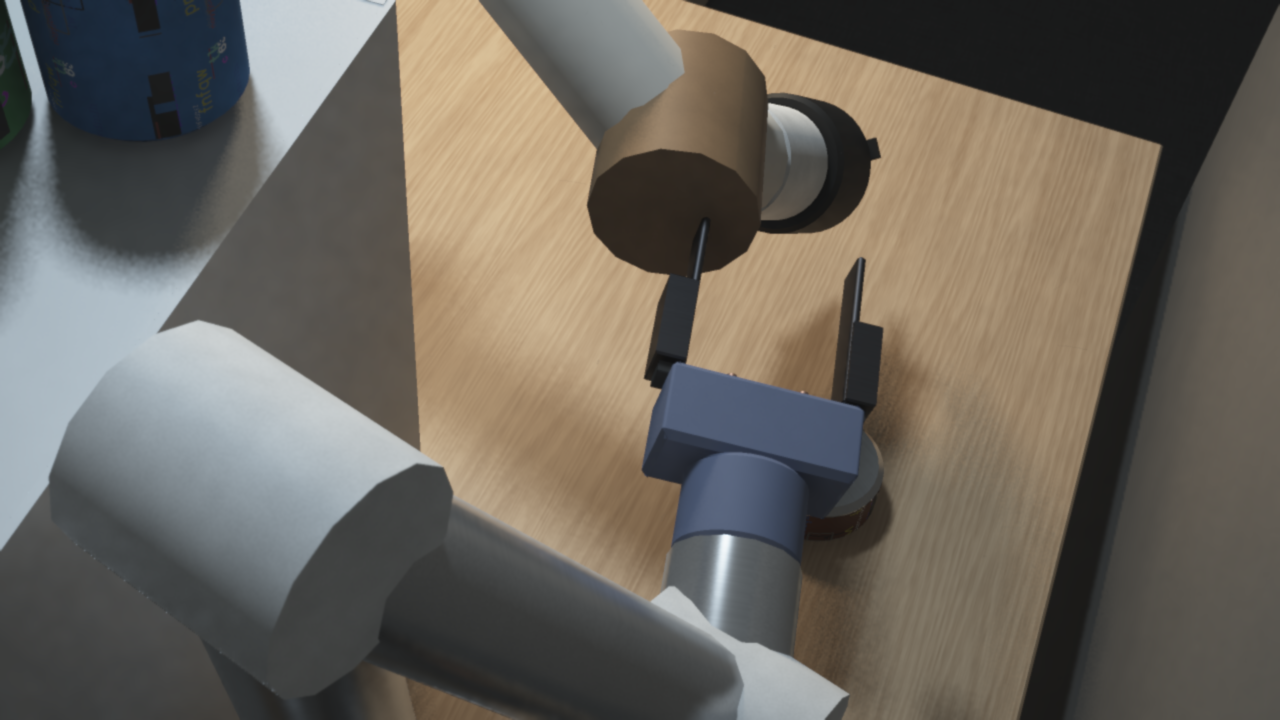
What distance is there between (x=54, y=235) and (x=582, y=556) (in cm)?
44.5

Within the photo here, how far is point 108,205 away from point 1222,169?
0.840m

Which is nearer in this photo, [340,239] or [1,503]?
[1,503]

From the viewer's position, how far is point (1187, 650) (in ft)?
2.250

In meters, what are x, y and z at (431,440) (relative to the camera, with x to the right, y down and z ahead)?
(-0.135, 0.052, 0.977)

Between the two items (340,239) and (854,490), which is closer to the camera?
(340,239)

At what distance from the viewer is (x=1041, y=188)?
1184 millimetres

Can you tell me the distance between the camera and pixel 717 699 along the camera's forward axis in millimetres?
576

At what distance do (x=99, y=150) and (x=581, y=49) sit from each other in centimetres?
25.0

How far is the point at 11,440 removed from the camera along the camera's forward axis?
19.54 inches

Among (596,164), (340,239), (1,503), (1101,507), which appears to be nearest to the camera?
(1,503)

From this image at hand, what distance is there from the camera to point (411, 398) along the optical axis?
2.836ft

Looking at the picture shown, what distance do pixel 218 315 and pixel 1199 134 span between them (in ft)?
8.057

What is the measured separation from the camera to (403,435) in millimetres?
869

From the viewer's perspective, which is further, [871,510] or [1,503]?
[871,510]

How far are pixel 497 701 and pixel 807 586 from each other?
44.6cm

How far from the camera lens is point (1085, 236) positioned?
1.152m

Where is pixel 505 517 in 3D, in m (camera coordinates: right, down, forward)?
(-0.084, 0.099, 0.943)

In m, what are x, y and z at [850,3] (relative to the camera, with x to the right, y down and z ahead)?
(0.402, -0.681, 2.880)

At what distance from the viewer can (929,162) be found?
3.916 feet

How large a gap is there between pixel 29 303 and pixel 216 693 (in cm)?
23.3

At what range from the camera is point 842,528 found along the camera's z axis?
93.8 cm

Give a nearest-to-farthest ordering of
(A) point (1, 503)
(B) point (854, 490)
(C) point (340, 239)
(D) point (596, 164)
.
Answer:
(A) point (1, 503) < (C) point (340, 239) < (D) point (596, 164) < (B) point (854, 490)
